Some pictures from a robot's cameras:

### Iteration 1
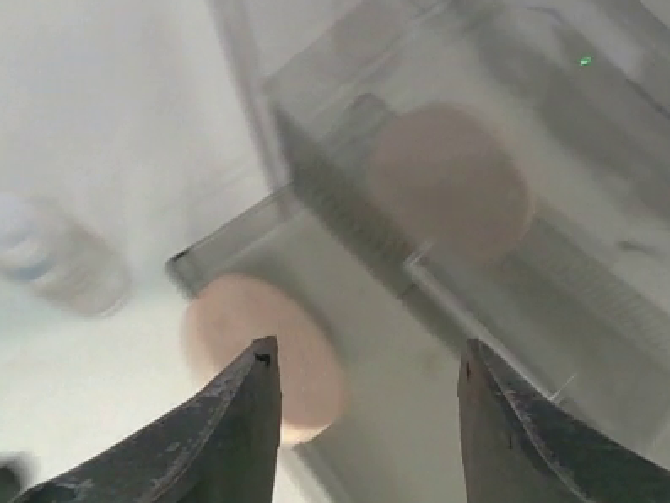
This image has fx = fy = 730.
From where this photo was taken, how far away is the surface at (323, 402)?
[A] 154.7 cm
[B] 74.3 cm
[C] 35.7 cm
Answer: [C]
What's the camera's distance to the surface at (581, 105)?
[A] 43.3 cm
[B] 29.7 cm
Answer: [A]
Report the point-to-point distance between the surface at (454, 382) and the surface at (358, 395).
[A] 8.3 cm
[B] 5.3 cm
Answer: [B]

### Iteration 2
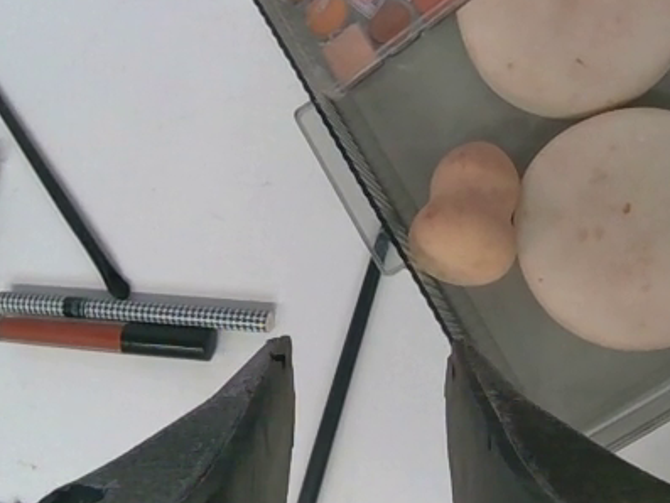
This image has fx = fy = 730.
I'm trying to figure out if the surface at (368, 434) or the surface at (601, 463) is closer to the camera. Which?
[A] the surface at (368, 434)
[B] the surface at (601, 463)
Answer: [B]
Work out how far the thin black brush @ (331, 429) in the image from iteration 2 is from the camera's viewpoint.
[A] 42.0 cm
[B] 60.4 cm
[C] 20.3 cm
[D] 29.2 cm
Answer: [D]
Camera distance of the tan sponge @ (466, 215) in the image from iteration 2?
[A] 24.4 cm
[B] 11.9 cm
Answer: [A]
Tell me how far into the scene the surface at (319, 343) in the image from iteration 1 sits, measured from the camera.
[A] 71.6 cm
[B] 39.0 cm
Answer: [B]
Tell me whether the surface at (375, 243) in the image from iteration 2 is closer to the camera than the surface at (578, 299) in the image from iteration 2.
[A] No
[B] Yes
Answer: [A]
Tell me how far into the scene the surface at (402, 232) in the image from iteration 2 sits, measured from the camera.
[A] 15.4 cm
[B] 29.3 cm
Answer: [B]
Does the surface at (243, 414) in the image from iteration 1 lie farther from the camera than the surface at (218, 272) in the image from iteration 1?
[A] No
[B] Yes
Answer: [A]
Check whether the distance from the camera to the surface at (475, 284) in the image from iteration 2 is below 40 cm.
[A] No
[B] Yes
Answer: [B]
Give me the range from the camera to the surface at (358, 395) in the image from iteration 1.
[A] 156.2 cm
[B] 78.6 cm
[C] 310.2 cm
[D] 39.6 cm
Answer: [D]
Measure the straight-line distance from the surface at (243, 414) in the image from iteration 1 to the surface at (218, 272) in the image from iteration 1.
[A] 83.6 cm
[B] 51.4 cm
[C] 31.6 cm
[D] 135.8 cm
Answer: [C]
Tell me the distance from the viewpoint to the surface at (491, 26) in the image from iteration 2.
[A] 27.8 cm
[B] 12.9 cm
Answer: [A]
